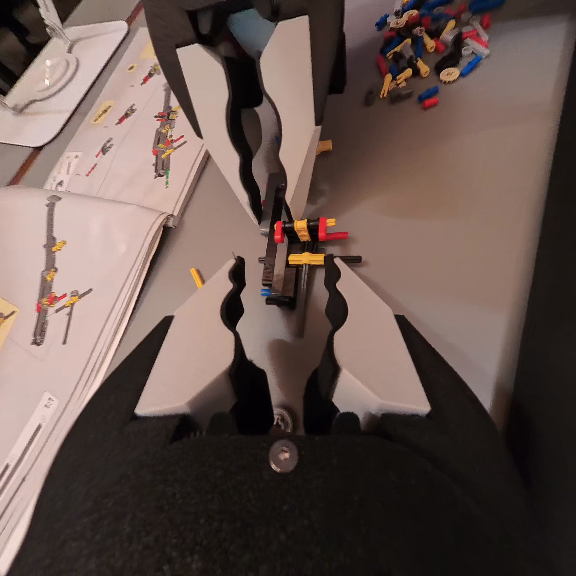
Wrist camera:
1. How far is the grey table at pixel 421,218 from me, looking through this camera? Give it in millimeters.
Measured from the camera, the grey table at pixel 421,218 is 160 millimeters away.
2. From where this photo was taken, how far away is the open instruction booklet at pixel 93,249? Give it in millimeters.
The camera is separated from the open instruction booklet at pixel 93,249 by 209 millimeters.
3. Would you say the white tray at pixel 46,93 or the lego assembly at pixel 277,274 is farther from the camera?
Comparing the white tray at pixel 46,93 with the lego assembly at pixel 277,274, the object at greater depth is the white tray.
